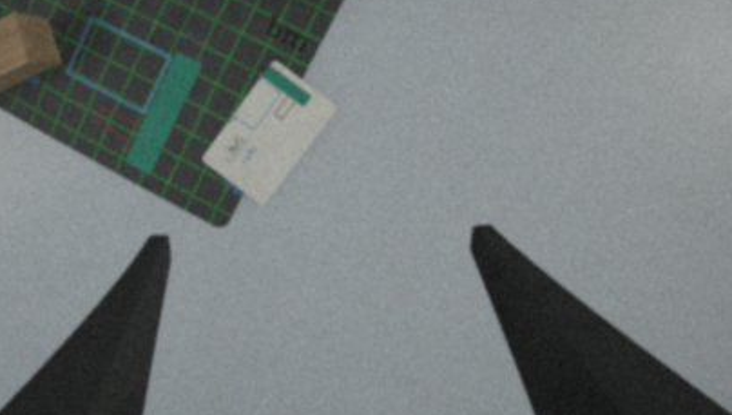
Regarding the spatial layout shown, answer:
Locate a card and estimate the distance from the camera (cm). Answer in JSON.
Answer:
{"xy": [269, 133], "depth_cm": 40.3}

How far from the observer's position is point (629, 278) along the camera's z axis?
443mm

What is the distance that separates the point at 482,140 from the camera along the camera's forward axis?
1.359ft

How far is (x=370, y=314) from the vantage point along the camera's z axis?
0.436 metres

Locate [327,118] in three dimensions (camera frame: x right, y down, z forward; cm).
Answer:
(-2.6, -6.0, 40.3)

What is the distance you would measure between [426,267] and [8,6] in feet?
1.202

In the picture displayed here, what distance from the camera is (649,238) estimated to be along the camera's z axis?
437 millimetres

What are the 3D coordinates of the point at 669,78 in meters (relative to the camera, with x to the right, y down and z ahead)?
(0.233, -0.093, 0.413)

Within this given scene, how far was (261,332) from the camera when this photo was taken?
0.435 meters

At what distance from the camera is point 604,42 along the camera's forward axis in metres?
0.405

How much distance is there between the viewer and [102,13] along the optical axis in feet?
1.243

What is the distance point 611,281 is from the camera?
44.2 centimetres
